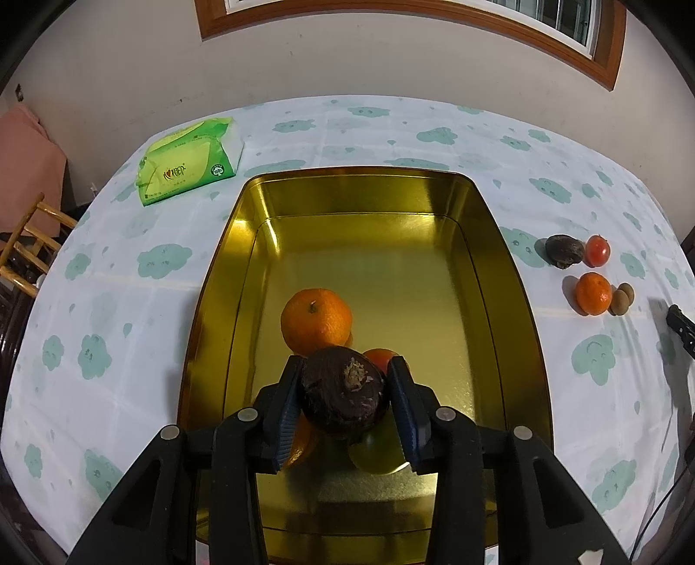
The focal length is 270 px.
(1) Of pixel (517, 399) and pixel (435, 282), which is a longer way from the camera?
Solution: Looking at pixel (517, 399) and pixel (435, 282), the one further back is pixel (435, 282).
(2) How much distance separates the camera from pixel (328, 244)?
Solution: Measured from the camera, pixel (328, 244) is 207 millimeters away.
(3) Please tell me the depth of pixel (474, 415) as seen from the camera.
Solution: The camera is separated from pixel (474, 415) by 139 millimeters.
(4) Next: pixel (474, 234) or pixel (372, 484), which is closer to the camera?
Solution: Between pixel (474, 234) and pixel (372, 484), the one more in the foreground is pixel (372, 484).
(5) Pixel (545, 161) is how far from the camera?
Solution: Measured from the camera, pixel (545, 161) is 296 millimeters away.
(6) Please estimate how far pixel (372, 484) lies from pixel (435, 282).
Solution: Between pixel (372, 484) and pixel (435, 282), the distance is 142 millimeters.
